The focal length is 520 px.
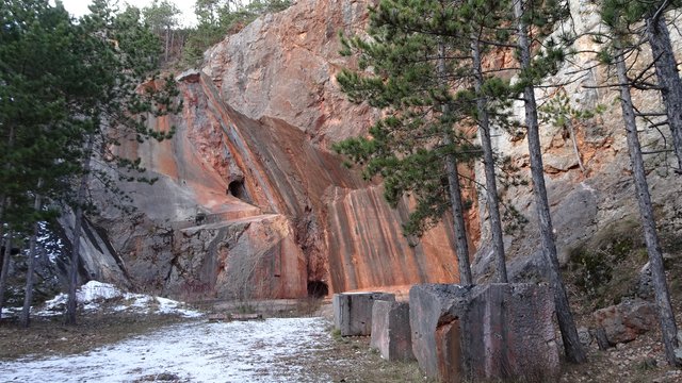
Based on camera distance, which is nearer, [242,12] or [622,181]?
[622,181]

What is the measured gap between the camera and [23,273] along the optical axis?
59.9 feet

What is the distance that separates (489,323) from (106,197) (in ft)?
72.4

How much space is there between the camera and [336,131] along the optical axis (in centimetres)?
3145

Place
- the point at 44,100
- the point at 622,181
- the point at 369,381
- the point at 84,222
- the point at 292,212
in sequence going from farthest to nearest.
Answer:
the point at 292,212
the point at 84,222
the point at 622,181
the point at 44,100
the point at 369,381

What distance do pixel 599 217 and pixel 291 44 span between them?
2543 cm

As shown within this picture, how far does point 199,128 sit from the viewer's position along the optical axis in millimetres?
28219

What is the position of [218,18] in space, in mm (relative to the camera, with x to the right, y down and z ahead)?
(-10725, -15221, 45531)

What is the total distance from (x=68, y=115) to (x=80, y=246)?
8.91 meters

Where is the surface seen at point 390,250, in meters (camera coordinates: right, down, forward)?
(2.42, 2.88, 25.25)

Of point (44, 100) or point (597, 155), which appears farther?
point (597, 155)

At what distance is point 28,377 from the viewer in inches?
302

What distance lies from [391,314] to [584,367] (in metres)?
2.87

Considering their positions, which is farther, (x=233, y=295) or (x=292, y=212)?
(x=292, y=212)

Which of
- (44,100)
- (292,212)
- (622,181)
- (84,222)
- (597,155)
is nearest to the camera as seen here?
(44,100)

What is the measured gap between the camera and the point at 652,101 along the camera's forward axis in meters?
16.0

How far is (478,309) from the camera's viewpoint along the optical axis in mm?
6469

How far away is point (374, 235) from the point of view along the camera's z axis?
2581cm

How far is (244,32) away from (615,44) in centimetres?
3256

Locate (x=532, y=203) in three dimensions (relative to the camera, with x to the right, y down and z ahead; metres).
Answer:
(6.90, 0.44, 18.67)

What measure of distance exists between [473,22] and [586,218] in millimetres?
7956

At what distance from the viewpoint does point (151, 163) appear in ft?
86.0

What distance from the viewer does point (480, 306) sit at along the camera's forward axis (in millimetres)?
6477
